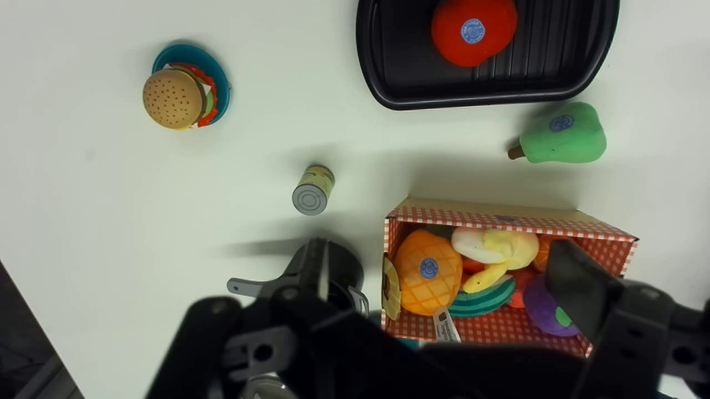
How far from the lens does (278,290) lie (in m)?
0.116

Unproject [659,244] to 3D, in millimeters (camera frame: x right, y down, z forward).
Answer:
(402, 59, 541)

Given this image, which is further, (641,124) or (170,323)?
(170,323)

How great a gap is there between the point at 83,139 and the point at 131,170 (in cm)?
7.2

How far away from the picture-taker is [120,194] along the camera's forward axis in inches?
22.99

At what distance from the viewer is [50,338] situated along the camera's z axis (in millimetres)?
748

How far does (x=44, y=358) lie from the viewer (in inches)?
81.91

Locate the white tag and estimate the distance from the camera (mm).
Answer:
[445,326], 434 mm

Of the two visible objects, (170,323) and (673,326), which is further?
(170,323)

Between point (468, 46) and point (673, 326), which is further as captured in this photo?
point (468, 46)

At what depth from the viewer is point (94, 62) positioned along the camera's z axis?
1.632ft

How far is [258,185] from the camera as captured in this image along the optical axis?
0.554 metres

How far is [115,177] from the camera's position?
0.571 m

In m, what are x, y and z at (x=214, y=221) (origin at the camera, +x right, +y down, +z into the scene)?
(-0.205, 0.031, 0.588)

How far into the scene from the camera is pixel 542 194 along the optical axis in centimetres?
52.2

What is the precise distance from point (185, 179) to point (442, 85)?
363 mm

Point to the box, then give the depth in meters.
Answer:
(483, 213), 0.482 meters

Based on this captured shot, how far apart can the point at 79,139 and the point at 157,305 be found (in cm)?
29.1

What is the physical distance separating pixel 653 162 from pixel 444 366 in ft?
1.751

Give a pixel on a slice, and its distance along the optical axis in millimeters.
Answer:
[392,290], 465 millimeters
